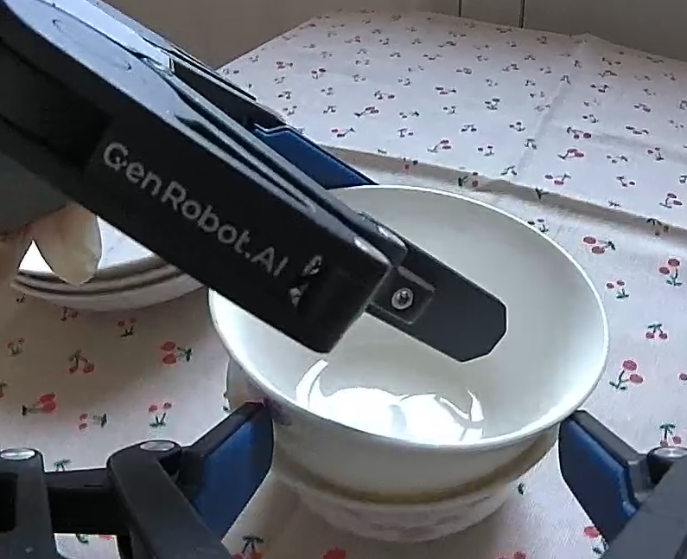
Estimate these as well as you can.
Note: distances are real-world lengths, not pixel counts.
[INFO] distance point (x=530, y=5) to point (x=144, y=334): 0.665 metres.
[INFO] distance point (x=235, y=282) to point (x=417, y=384): 0.104 metres.
[INFO] distance point (x=9, y=295) to point (x=470, y=135): 0.301 metres.
